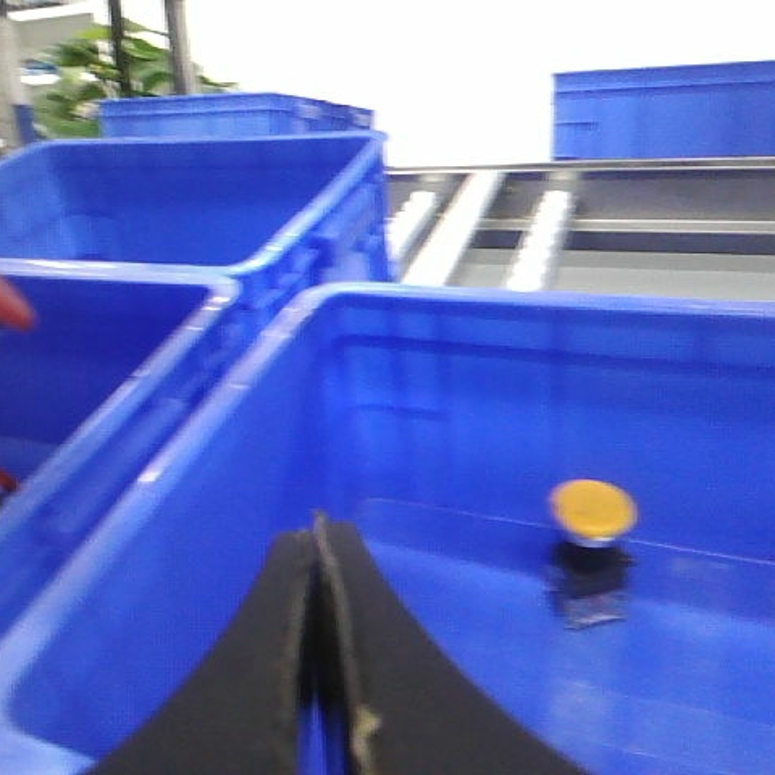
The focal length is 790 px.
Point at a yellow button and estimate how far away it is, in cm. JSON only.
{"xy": [593, 509], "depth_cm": 39.0}
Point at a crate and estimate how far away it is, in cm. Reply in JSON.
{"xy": [314, 222], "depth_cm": 55.9}
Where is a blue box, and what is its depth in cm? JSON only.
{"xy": [425, 415], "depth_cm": 47.4}
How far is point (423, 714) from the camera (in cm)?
6.9
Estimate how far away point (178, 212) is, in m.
0.846
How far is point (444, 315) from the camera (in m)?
0.432
